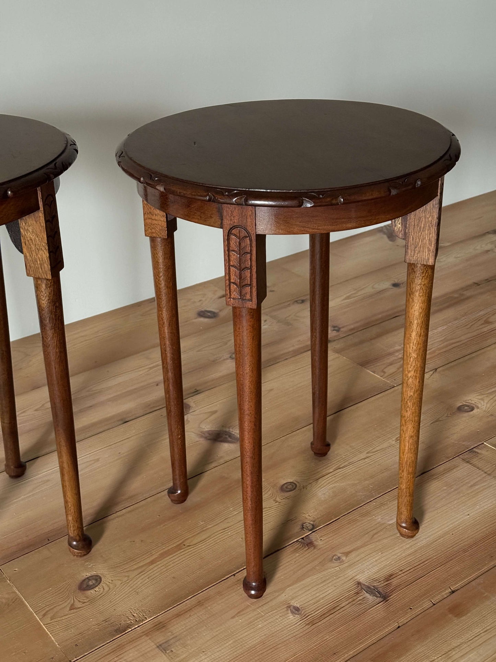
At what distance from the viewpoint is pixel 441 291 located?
223 cm

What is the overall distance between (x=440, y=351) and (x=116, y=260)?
91 centimetres

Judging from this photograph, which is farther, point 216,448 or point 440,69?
point 440,69

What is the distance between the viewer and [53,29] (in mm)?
1783

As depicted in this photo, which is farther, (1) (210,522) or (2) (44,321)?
(1) (210,522)

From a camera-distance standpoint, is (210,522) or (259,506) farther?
(210,522)

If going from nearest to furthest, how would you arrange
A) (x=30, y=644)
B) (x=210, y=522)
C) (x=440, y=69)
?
1. (x=30, y=644)
2. (x=210, y=522)
3. (x=440, y=69)

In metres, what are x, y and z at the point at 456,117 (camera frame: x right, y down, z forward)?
(0.78, -0.80, 2.82)

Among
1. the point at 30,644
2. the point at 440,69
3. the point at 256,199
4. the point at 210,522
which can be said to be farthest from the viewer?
the point at 440,69

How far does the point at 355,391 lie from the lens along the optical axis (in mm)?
1734

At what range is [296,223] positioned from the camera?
0.95m

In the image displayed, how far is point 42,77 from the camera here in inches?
71.2

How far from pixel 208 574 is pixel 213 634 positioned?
0.13 m

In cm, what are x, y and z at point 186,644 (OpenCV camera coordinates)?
(-9, 46, 111)

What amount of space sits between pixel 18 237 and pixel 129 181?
3.22 feet

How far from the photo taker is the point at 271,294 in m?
2.22

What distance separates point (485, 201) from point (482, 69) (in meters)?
0.49

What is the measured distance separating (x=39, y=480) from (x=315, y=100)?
887 mm

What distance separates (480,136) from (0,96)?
6.20 ft

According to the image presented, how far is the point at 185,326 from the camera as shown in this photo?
205cm

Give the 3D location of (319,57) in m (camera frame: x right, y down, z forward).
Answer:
(0.22, -0.84, 2.32)

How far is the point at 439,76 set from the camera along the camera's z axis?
2705mm

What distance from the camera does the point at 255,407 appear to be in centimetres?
107
